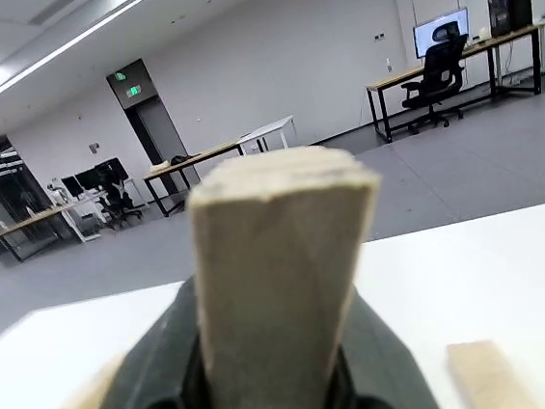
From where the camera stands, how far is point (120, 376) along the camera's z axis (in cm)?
5.6

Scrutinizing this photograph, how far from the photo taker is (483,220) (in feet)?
1.239

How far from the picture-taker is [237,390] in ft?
0.185

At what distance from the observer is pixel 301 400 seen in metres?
0.058

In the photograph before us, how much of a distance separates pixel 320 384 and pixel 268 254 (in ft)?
0.099

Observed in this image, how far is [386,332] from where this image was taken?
0.061 metres

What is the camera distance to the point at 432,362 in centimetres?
23.5

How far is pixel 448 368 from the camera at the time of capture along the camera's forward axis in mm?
228

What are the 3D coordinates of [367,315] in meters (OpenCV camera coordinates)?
(0.022, 0.025, 0.064)

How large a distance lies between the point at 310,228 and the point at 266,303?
17 millimetres

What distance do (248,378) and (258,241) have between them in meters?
0.029

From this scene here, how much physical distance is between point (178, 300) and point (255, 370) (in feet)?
0.087

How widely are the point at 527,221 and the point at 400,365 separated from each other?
40.7cm

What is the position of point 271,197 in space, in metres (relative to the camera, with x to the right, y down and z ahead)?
(0.000, -0.001, 0.047)

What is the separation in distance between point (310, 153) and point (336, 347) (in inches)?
1.62

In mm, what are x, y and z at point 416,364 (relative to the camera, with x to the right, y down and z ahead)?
(29, 32, 56)

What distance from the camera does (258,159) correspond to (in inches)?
2.70

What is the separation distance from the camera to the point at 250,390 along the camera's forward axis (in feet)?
0.184
